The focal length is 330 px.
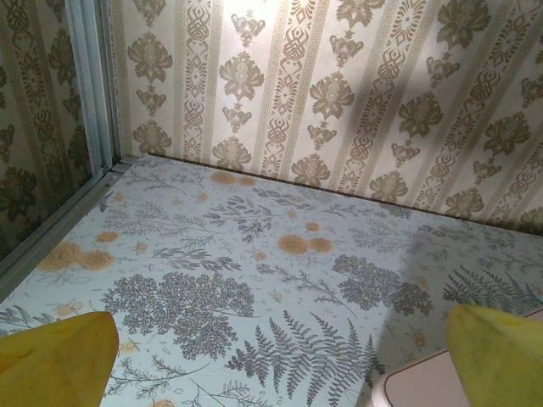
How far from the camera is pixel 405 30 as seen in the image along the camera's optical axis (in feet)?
1.482

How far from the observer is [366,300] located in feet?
1.307

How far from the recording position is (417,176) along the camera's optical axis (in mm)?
570

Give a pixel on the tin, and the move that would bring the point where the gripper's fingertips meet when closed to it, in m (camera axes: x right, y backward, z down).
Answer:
(424, 386), offset (0.104, -0.137, 0.094)

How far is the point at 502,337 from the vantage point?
0.071 meters

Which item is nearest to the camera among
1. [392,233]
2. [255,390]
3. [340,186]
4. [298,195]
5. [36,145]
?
[255,390]

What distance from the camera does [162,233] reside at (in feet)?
1.406

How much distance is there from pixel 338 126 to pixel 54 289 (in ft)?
1.445

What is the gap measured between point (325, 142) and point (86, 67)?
382 mm

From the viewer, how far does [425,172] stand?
565 mm

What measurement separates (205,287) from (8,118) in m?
0.301

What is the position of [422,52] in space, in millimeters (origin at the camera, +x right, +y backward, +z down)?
(209, -465, -214)

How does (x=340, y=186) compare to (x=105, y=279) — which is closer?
(x=105, y=279)

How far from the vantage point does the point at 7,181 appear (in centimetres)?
39.5

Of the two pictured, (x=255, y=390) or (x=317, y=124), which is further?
(x=317, y=124)

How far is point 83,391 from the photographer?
8.0 centimetres

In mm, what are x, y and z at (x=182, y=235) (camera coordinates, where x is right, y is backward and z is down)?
(-120, -432, 41)

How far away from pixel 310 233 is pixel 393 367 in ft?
0.675
